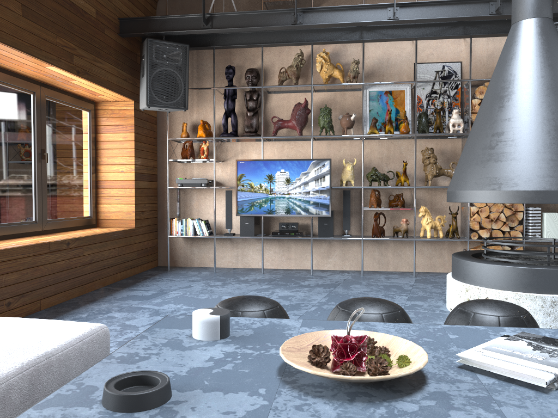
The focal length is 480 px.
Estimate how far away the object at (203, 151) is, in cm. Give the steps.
Opposite edges: (204, 140), (203, 159)
Physical size ≈ 22.1 cm
Apparent size = √((204 − 203)² + (159 − 140)²) = 19 px
Depth = focal length × physical size / apparent size = 480 × 22.1 / 19 = 558.3 cm
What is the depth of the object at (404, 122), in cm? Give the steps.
Opposite edges: (404, 111), (404, 134)
Physical size ≈ 25.7 cm
Apparent size = 134 − 111 = 23 px
Depth = focal length × physical size / apparent size = 480 × 25.7 / 23 = 536.3 cm
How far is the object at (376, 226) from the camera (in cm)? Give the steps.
Opposite edges: (379, 212), (378, 237)
Physical size ≈ 28.8 cm
Apparent size = √((379 − 378)² + (237 − 212)²) = 25 px
Depth = focal length × physical size / apparent size = 480 × 28.8 / 25 = 553.0 cm
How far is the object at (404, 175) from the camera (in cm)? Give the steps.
Opposite edges: (403, 161), (403, 185)
Physical size ≈ 26.3 cm
Apparent size = 185 − 161 = 24 px
Depth = focal length × physical size / apparent size = 480 × 26.3 / 24 = 526.0 cm
